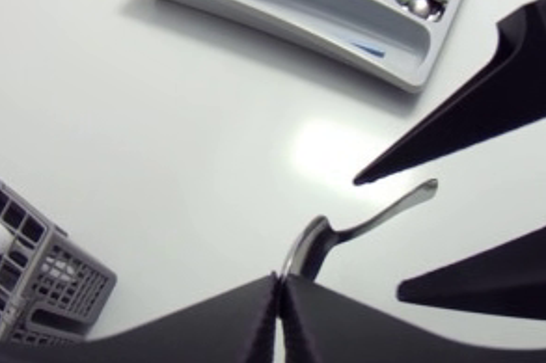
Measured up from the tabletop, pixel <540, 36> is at 0.26 m.
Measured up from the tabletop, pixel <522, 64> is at 0.25 m.
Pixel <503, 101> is 0.24 m above the tabletop.
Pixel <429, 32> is 0.03 m above the tabletop.
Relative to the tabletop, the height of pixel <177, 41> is 0.00 m.
